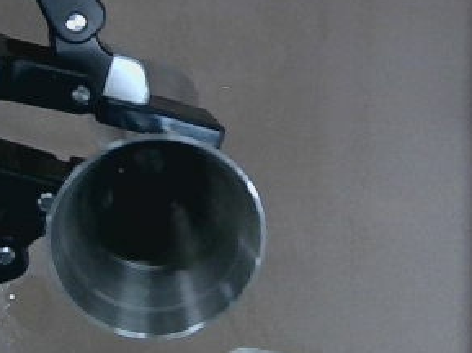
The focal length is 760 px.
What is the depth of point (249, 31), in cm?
35.1
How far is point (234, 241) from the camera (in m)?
0.179
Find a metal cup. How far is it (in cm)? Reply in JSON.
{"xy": [129, 260], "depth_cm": 18.8}
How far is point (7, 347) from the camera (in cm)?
37.3
